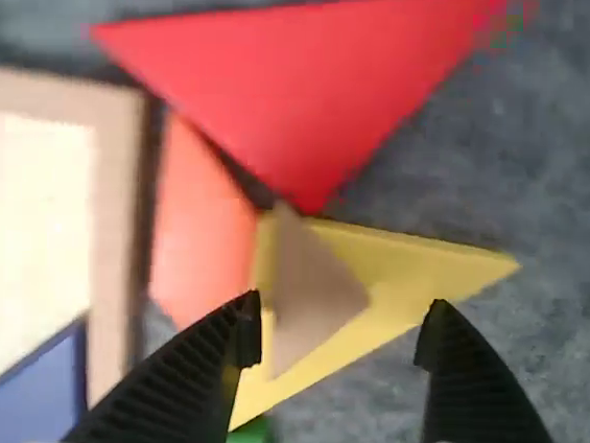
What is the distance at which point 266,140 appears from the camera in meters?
0.115

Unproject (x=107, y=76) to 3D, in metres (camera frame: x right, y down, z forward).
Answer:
(-0.047, -0.036, 0.119)

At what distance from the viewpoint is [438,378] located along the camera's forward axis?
0.310ft

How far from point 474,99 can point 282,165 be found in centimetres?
5.0

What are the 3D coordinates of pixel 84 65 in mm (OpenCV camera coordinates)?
(-52, -39, 119)

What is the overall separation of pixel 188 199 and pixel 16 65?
54 millimetres

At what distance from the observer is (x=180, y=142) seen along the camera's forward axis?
116 mm

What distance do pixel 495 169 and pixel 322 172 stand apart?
0.150 feet

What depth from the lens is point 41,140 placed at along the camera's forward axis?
0.401 feet

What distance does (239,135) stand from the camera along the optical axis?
0.378 ft

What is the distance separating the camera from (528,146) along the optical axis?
120 millimetres

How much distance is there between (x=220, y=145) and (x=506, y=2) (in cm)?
7.5

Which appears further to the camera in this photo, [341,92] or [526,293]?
[526,293]

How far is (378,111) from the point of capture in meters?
0.113

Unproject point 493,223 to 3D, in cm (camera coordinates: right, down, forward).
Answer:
(5.4, 0.0, 12.7)

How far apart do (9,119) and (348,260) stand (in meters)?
0.093

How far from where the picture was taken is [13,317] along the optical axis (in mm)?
142

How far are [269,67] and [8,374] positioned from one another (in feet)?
0.390

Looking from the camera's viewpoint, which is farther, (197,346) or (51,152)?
(51,152)

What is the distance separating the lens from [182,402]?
88mm
